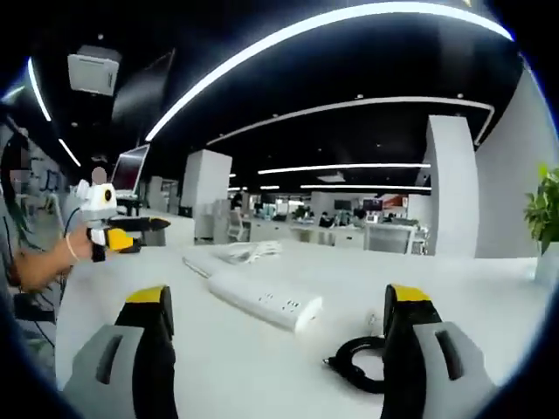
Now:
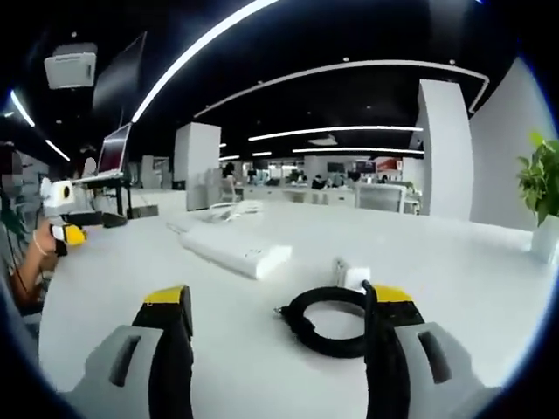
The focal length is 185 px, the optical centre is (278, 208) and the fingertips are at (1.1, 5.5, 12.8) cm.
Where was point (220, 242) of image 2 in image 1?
[252, 291]
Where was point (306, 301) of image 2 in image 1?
[350, 350]
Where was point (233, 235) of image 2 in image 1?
[261, 281]
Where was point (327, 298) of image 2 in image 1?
[369, 347]
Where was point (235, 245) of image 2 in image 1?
[269, 296]
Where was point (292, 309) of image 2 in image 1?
[339, 359]
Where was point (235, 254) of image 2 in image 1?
[271, 306]
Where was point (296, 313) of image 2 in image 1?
[345, 363]
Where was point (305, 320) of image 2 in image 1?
[355, 367]
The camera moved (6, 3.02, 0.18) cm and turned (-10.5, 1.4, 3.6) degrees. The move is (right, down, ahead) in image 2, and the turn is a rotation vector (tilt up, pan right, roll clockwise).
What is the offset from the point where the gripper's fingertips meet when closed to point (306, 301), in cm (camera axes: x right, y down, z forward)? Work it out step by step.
Match in image 1: (350, 350)
Lens distortion: too large to triangulate
Depth ≈ 16.7 cm
Right of the camera ≈ 2.8 cm
Down from the camera ≈ 9.4 cm
From the fingertips = (right, down, depth) - fingertips = (2.8, 9.4, 16.7) - (1.1, 5.5, 12.8) = (1.7, 3.9, 3.9) cm
Between the fingers? no
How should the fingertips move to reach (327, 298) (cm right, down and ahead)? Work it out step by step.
Match in image 1: (369, 347)
Lens distortion: too large to triangulate
Depth ≈ 17.6 cm
Right of the camera ≈ 5.2 cm
Down from the camera ≈ 9.6 cm
From the fingertips = (right, down, depth) - fingertips = (5.2, 9.6, 17.6) - (1.1, 5.5, 12.8) = (4.1, 4.1, 4.8) cm
Between the fingers? no
